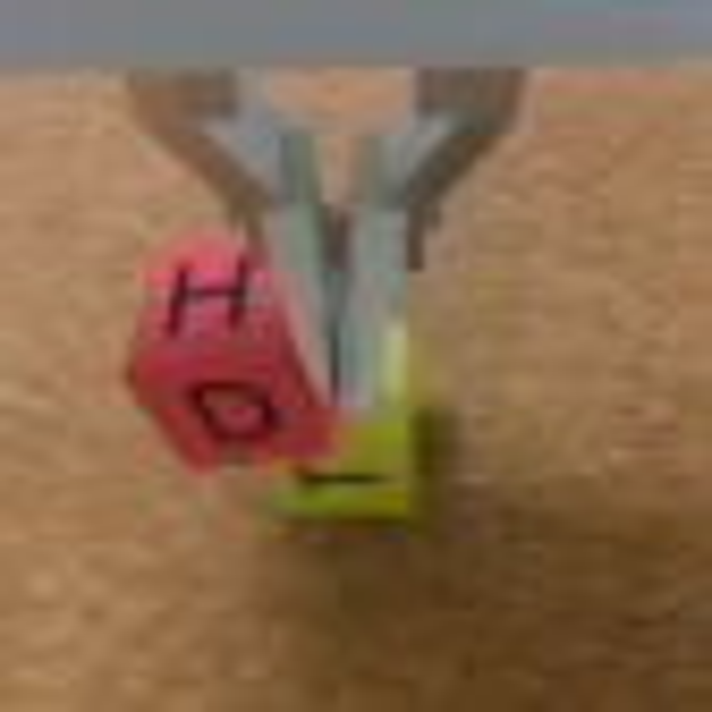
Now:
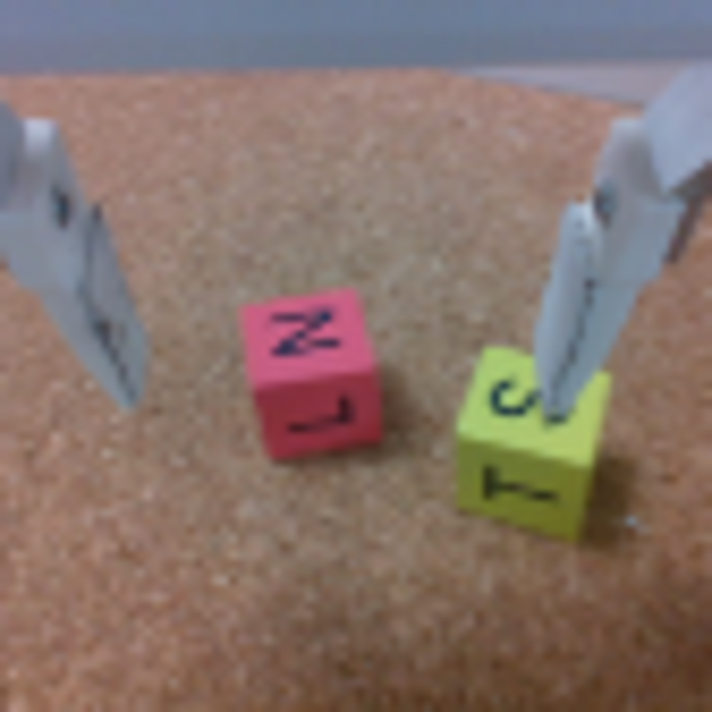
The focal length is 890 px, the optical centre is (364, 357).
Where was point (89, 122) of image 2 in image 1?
out of view
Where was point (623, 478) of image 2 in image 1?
[445, 432]
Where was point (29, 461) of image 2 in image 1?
out of view
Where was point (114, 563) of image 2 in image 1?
out of view
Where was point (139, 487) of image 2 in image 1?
out of view
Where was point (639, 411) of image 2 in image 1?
[447, 356]
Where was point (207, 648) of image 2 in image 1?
out of view
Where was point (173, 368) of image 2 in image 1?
out of view
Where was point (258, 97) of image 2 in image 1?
out of view
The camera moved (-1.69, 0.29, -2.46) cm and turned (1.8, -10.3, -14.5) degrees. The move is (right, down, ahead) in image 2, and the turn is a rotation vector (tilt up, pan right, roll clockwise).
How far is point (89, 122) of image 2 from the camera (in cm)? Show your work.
In image 1: out of view, so can't triangulate
Depth by eye ~ 39.6 cm
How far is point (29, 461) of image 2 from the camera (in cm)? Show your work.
In image 1: out of view, so can't triangulate
Depth by eye ~ 27.2 cm
